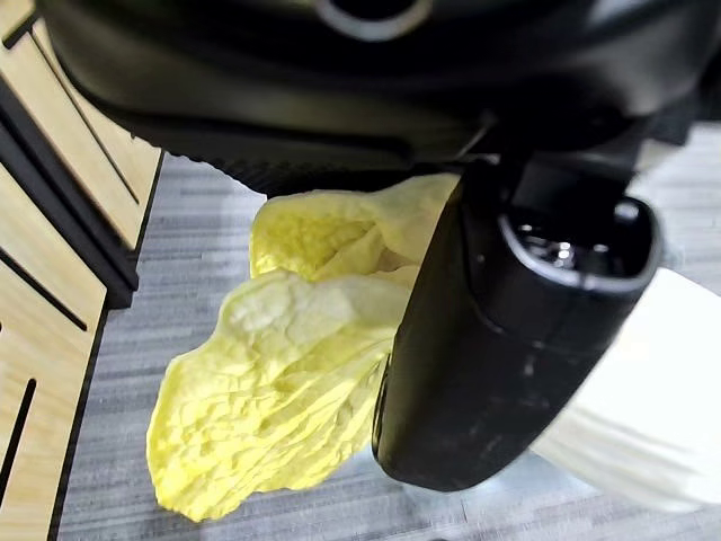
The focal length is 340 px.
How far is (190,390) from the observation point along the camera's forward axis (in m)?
0.094

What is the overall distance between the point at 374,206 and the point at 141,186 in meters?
1.007

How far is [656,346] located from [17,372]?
725 millimetres

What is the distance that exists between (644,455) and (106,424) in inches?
34.22

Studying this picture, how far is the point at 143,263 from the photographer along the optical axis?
879 millimetres

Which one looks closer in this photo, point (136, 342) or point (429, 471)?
point (429, 471)

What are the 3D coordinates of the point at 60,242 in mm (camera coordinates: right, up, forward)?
(-561, 74, 605)

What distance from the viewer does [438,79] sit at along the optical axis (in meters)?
0.044

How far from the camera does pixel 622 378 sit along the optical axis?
0.088m

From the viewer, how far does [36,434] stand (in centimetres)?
51.8

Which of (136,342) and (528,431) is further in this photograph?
(136,342)

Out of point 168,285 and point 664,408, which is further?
point 168,285

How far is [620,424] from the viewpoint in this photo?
88mm

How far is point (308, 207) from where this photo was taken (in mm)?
98

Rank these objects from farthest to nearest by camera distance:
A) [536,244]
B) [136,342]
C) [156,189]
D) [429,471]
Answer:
[156,189] → [136,342] → [429,471] → [536,244]

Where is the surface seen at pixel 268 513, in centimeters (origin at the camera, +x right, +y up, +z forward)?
(-19.9, -41.8, 63.0)

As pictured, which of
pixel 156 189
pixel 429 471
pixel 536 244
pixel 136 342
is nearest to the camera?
pixel 536 244

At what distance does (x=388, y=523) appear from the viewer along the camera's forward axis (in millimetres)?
641

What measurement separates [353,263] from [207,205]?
1.068m

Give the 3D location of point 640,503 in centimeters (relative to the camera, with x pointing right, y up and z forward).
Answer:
(7.7, -6.4, 10.0)

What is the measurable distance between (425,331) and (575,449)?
0.220 ft

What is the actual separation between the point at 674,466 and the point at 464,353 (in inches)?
3.00

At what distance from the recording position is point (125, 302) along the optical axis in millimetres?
797
